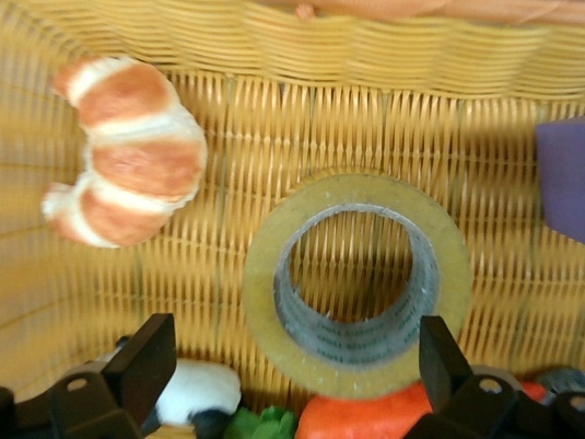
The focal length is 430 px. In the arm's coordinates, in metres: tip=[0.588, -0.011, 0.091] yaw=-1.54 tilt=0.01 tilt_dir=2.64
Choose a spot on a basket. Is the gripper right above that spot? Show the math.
Basket: pixel (306, 74)
Where the gripper would land: (307, 271)
Offset right in the image ≈ 0.003 m
Offset up in the image ≈ 0.113 m
Image right, in the arm's axes = (cos(yaw), sin(yaw)) = (cos(-1.54), sin(-1.54)) = (0.031, -1.000)
Image up, in the arm's axes = (-sin(yaw), cos(yaw)) = (1.000, 0.031)
Move = offset right × image right + offset up × image up = 0.003 × (0.031, -1.000) + 0.113 × (1.000, 0.031) = (0.113, 0.001) m
New position = tip + move = (0.588, -0.011) + (0.113, 0.001) = (0.701, -0.010) m
Length of the move = √(0.113² + 0.001²) = 0.113 m
Lined up (within 0.02 m)? 0.113 ≥ 0.02, so no
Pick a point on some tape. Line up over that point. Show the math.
Tape: pixel (365, 359)
Where the gripper would land: (307, 271)
Offset right in the image ≈ 0.031 m
Offset up in the image ≈ -0.035 m
Image right, in the arm's axes = (cos(yaw), sin(yaw)) = (cos(-1.54), sin(-1.54)) = (0.031, -1.000)
Image up, in the arm's axes = (-sin(yaw), cos(yaw)) = (1.000, 0.031)
Move = offset right × image right + offset up × image up = 0.031 × (0.031, -1.000) + (-0.035) × (1.000, 0.031) = (-0.034, -0.032) m
New position = tip + move = (0.588, -0.011) + (-0.034, -0.032) = (0.554, -0.043) m
Length of the move = √((-0.034)² + (-0.032)²) = 0.047 m
Already lined up (within 0.02 m)? 0.047 ≥ 0.02, so no
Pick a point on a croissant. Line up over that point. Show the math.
Croissant: pixel (147, 143)
Where the gripper would land: (307, 271)
Offset right in the image ≈ -0.072 m
Offset up in the image ≈ 0.077 m
Image right, in the arm's axes = (cos(yaw), sin(yaw)) = (cos(-1.54), sin(-1.54)) = (0.031, -1.000)
Image up, in the arm's axes = (-sin(yaw), cos(yaw)) = (1.000, 0.031)
Move = offset right × image right + offset up × image up = -0.072 × (0.031, -1.000) + 0.077 × (1.000, 0.031) = (0.075, 0.074) m
New position = tip + move = (0.588, -0.011) + (0.075, 0.074) = (0.663, 0.063) m
Length of the move = √(0.075² + 0.074²) = 0.105 m
Already lined up (within 0.02 m)? 0.105 ≥ 0.02, so no
